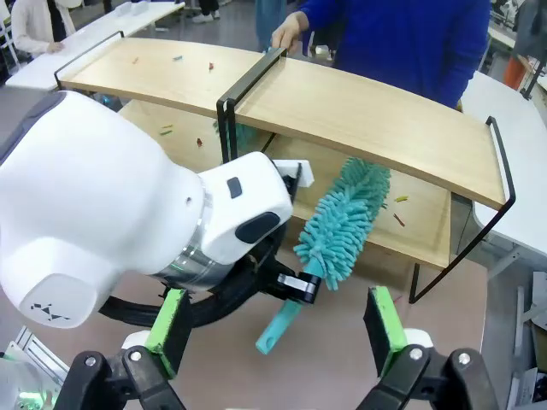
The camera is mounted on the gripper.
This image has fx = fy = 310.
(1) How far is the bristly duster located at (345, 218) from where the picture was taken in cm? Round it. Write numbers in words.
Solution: forty-three centimetres
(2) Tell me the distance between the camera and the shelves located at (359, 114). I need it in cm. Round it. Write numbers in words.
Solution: forty-one centimetres
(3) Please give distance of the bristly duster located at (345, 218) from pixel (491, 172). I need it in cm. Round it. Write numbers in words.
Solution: twenty-three centimetres
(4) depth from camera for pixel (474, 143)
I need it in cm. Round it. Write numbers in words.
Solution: thirty-nine centimetres
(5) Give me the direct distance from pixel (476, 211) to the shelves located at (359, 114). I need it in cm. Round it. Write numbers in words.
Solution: forty-eight centimetres
